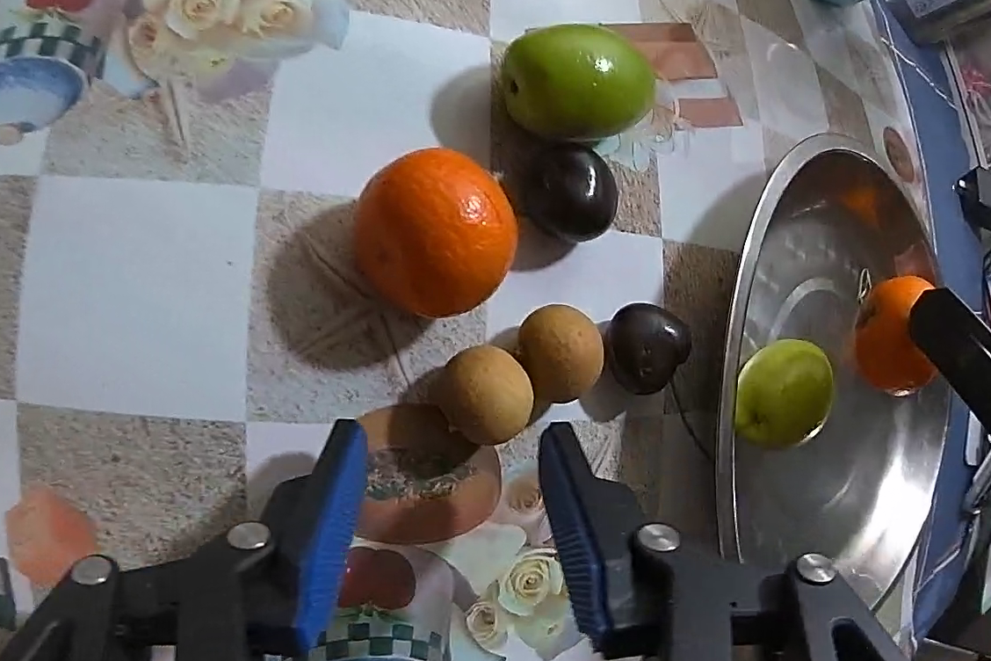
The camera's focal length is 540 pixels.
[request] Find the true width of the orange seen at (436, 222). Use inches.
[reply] 1.5
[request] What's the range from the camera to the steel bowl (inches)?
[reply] 8.6
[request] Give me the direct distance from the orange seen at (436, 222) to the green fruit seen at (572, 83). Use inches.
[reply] 2.4
